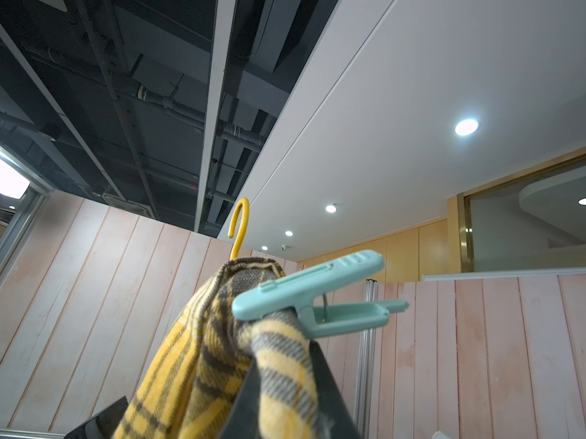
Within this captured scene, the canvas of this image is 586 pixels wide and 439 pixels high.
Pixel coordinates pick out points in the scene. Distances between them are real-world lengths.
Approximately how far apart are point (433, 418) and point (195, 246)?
0.758 metres

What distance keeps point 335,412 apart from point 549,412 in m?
0.659

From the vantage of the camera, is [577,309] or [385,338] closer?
[577,309]

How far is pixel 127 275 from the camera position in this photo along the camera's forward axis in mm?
658

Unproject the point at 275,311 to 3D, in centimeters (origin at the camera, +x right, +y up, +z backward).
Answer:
(-0.6, -2.8, -8.1)

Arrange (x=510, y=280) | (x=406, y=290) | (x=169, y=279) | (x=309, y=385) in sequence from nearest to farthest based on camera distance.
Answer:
1. (x=309, y=385)
2. (x=510, y=280)
3. (x=169, y=279)
4. (x=406, y=290)

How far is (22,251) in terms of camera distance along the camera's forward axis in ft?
1.923

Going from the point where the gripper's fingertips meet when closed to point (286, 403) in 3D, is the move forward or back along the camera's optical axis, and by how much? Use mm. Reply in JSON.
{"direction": "back", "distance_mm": 37}

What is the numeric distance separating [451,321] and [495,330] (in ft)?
0.338

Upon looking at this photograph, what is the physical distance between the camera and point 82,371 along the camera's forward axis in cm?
58.2

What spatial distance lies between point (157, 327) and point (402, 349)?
27.86 inches

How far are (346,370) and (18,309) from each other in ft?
2.926

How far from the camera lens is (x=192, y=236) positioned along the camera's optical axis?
0.740 metres

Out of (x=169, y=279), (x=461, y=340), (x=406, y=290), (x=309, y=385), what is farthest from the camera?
(x=406, y=290)

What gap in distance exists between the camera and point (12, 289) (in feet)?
1.857

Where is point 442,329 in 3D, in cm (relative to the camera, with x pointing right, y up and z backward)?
(39.6, -27.3, -66.1)

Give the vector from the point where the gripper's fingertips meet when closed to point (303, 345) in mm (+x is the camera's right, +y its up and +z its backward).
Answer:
(4, 15, 24)

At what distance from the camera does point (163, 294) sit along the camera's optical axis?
67.9 cm

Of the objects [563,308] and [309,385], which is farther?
[563,308]

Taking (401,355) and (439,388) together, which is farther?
(401,355)

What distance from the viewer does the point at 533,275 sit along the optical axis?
0.522 metres

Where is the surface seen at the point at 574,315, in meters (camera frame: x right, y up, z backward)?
(0.512, -0.163, -0.456)

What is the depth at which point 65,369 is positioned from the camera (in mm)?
572

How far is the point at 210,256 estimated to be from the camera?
74.5 cm

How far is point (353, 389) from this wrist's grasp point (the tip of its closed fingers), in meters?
0.874

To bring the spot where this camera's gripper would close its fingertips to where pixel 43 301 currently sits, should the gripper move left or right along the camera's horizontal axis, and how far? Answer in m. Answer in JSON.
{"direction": "left", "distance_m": 0.600}

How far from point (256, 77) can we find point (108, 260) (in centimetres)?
140.9
